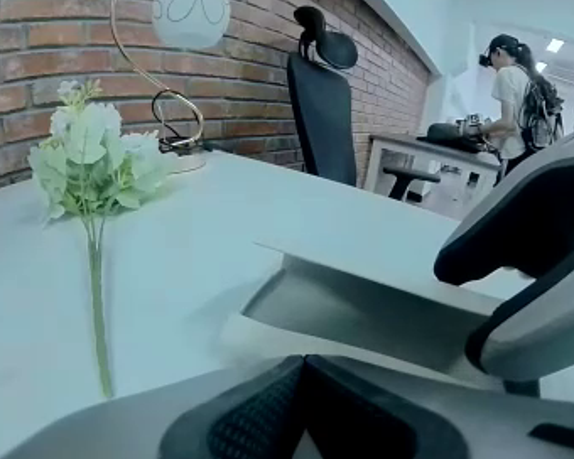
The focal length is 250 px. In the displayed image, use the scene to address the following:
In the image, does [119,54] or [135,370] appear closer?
[135,370]

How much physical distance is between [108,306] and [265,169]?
36.6 centimetres

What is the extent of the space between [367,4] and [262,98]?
35.49 inches

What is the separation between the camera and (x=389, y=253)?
0.741 feet

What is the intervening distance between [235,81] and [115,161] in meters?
0.601

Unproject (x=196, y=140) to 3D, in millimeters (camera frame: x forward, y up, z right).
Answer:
(471, 173, -177)

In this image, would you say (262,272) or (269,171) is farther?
(269,171)

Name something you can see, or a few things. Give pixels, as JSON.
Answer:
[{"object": "case", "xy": [351, 294]}]

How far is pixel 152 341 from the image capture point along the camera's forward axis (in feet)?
0.413

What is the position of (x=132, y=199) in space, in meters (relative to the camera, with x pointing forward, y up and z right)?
(0.263, 0.033, -0.174)

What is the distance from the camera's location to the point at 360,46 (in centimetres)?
113.2

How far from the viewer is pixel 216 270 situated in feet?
0.615

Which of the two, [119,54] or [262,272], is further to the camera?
[119,54]

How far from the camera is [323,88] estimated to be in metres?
0.737

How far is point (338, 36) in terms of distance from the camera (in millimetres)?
747

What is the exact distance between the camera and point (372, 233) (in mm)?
261

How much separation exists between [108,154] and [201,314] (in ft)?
0.693

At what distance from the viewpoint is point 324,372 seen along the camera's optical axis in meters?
0.088
